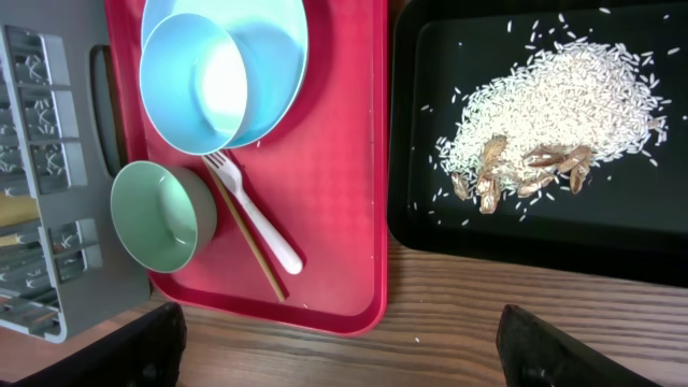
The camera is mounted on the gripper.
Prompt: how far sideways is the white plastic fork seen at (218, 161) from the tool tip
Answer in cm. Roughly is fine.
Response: It comes to 13 centimetres left.

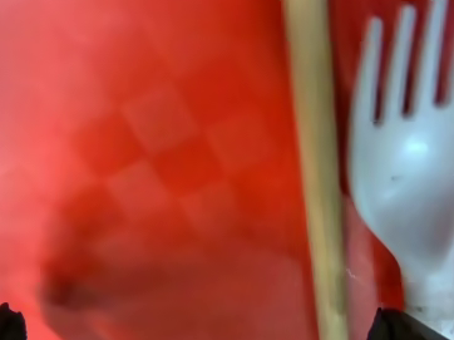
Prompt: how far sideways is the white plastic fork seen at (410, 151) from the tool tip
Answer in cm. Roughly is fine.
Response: It comes to 4 centimetres right.

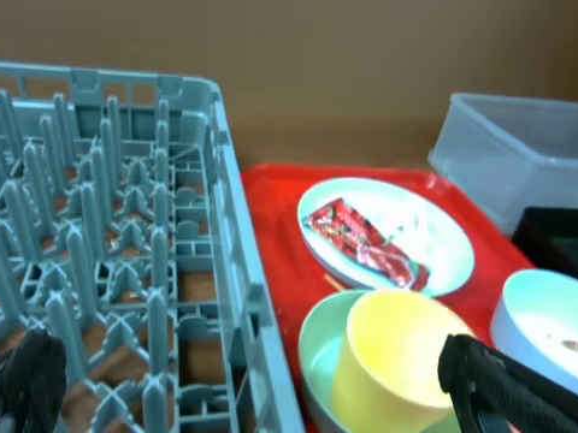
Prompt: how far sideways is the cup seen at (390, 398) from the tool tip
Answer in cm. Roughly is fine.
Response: It comes to 7 centimetres right.

